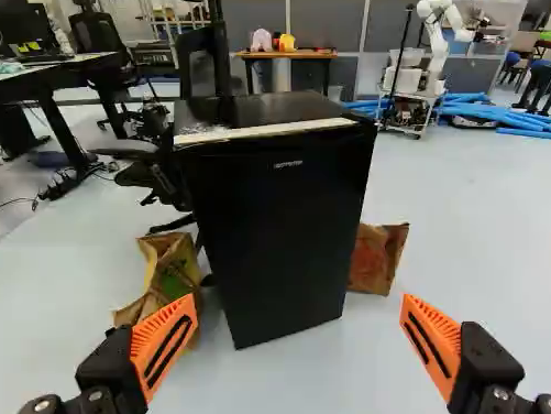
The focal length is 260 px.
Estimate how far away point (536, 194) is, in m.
1.904
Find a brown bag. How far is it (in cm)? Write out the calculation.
Position in the image: (378, 248)
Endpoints: (369, 292), (384, 225)
Size in pixels = √((384 − 369)² + (292 − 225)²) = 69 px
True size ≈ 31.6 cm
Depth = focal length × true size / size in pixels = 260 × 31.6 / 69 = 119.1 cm
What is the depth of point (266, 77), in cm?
325.6
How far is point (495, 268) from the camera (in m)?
1.350
